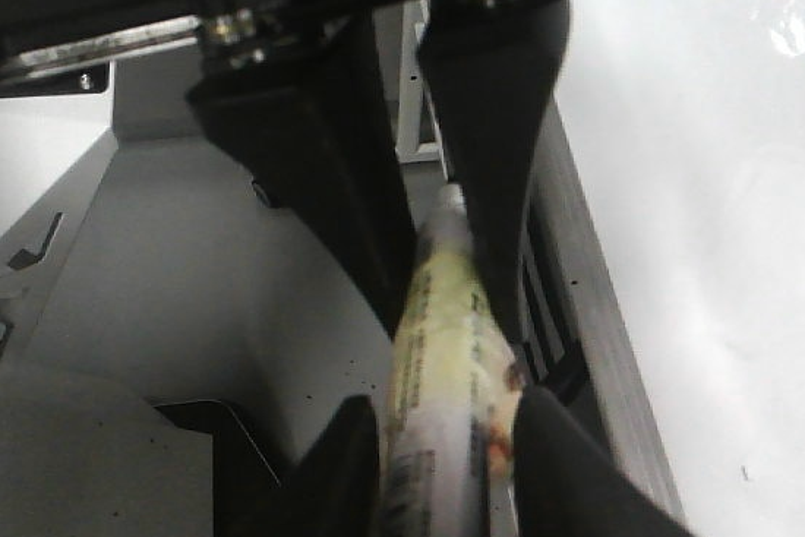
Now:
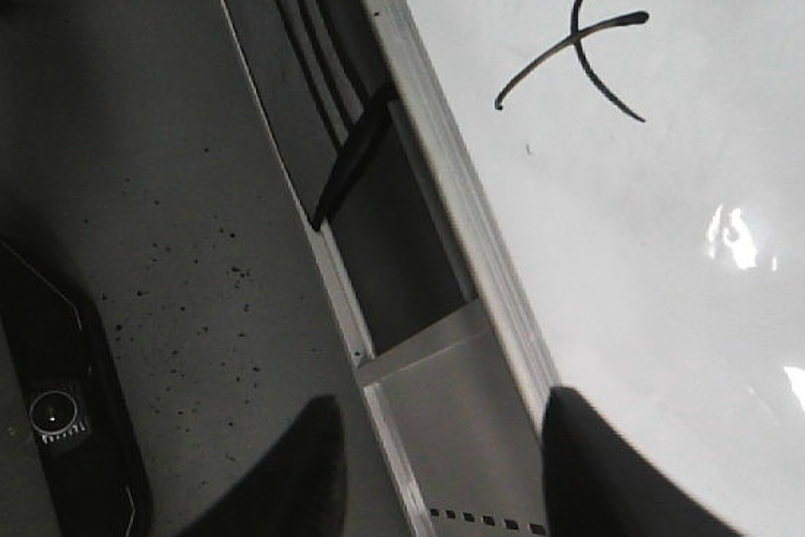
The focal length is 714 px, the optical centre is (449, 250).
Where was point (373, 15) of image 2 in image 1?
[571, 284]
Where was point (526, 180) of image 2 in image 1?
[739, 516]
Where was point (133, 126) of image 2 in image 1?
[367, 312]
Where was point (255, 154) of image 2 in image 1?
hidden
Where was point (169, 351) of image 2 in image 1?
out of view
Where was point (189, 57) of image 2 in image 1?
hidden
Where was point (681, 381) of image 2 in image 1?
out of view
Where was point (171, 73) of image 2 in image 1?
hidden
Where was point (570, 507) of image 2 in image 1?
on the gripper
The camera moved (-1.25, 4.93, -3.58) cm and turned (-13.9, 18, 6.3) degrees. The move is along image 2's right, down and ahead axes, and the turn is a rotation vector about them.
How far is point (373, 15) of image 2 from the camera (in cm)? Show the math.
In image 1: (571, 284)
Lens distortion: small
Corrected for the turn = (571, 284) rotated by (13.9, -18, -6.3) degrees = (338, 107)
Parallax in y = 107 − 15 = 92 px
Pixels from centre = 107 − 250 = -143 px
Depth = (focal length × move down − pixels from centre × move ahead) ÷ parallax = (714 × 4.93 − (-143) × (-3.58)) ÷ 92 = (3520.02 − 511.94) ÷ 92 = 3008.08 ÷ 92 = 32.7 cm
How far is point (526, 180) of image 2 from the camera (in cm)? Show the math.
In image 1: (739, 516)
Lens distortion: small
Corrected for the turn = (739, 516) rotated by (13.9, -18, -6.3) degrees = (506, 302)
Parallax in y = 302 − 180 = 122 px
Pixels from centre = 302 − 250 = 52 px
Depth = (focal length × move down − pixels from centre × move ahead) ÷ parallax = (714 × 4.93 − 52 × (-3.58)) ÷ 122 = (3520.02 − (-186.16)) ÷ 122 = 3706.18 ÷ 122 = 30.4 cm
